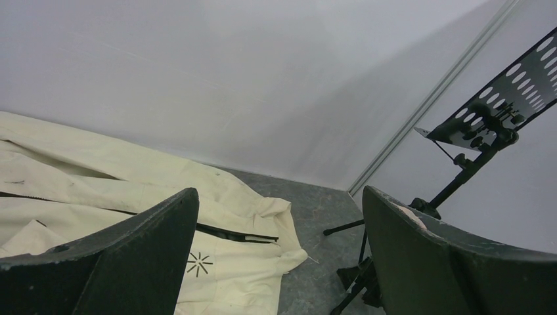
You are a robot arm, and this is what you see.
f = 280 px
Along the viewing direction, how far away is the surface at <353, 219>, in meters? 1.030 m.
Which one is deeper in the image, the surface at <376, 258> or the surface at <331, 237>? The surface at <331, 237>.
In the actual world, the surface at <485, 187> is how far from the surface at <516, 170>, in meters? 0.087 m.
Please tell me the depth of the surface at <72, 109> as seen from the camera. [meters] 0.656 m.
In three-dimensional space, how far apart are the surface at <494, 59> and the surface at <376, 258>, in meters? 1.024 m.
